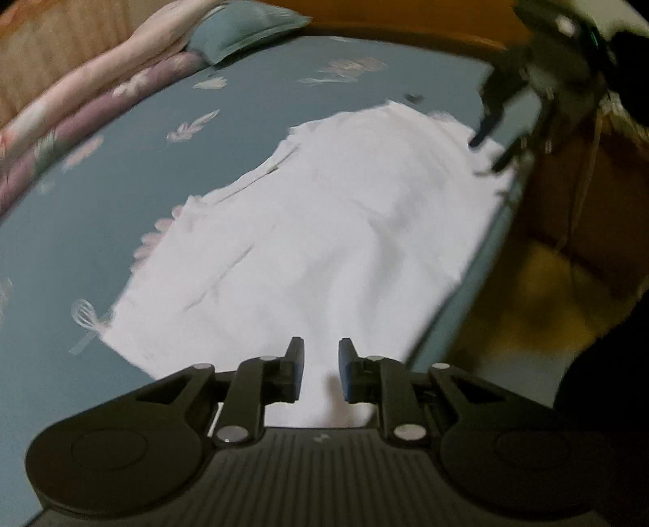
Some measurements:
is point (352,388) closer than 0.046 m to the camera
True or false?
False

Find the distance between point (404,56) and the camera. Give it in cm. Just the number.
64.0

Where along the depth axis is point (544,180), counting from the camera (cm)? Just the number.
62.7

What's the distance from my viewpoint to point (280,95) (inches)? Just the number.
20.7

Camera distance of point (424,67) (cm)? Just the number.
57.5

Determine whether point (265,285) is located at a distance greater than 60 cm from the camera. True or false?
False

